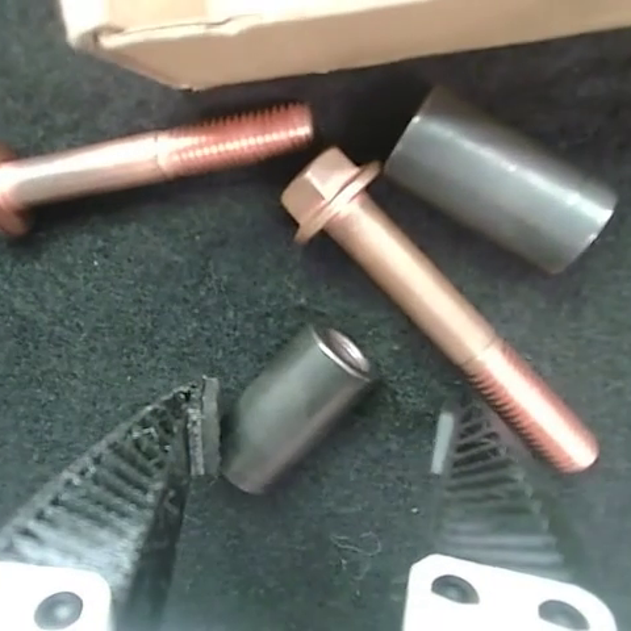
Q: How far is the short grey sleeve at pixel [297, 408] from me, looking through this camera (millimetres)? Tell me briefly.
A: Along the camera's viewing axis, the short grey sleeve at pixel [297, 408] is 120 millimetres out.
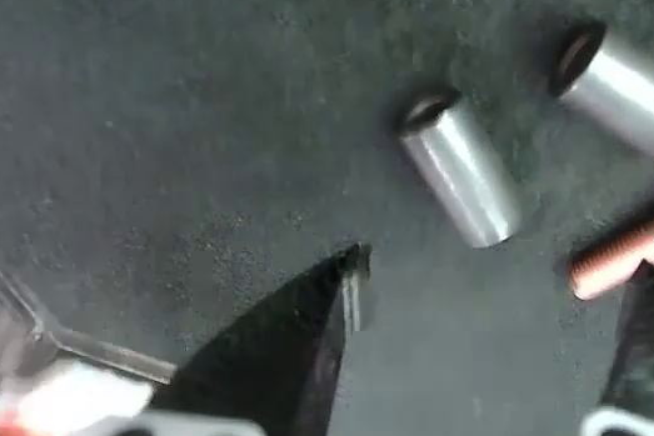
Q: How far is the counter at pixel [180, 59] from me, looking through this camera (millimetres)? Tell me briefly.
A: Along the camera's viewing axis, the counter at pixel [180, 59] is 142 millimetres out.
